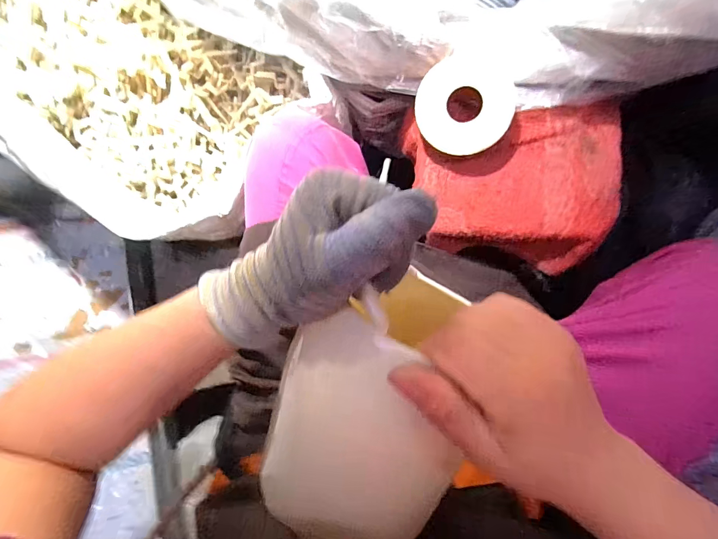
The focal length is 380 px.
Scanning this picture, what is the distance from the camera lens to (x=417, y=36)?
1.295 feet

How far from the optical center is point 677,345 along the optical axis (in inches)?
12.99

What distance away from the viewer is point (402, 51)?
0.402 metres

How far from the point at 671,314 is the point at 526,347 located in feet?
0.809

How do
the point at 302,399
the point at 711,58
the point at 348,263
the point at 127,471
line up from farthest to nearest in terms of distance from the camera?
the point at 127,471 > the point at 711,58 > the point at 302,399 > the point at 348,263

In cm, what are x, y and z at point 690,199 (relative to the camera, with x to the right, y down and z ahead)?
(58.7, -12.5, 67.3)

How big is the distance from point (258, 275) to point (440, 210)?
27.3cm

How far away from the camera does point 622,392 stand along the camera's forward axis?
1.164 feet

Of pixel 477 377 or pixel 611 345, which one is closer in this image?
pixel 477 377

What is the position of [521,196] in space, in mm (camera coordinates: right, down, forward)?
(179, -80, 417)

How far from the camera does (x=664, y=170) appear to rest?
695mm

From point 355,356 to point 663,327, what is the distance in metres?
0.296

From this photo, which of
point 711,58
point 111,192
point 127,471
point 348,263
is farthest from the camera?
point 127,471

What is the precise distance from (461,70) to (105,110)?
445 millimetres

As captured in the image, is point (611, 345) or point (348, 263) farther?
point (611, 345)

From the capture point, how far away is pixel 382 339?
0.651 ft

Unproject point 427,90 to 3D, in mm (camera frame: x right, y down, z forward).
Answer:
(73, -188, 399)

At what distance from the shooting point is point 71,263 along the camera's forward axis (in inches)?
27.59

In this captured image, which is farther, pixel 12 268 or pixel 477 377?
pixel 12 268

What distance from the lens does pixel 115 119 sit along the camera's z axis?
0.500 meters

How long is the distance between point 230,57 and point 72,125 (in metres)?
0.231

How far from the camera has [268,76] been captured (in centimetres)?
49.2
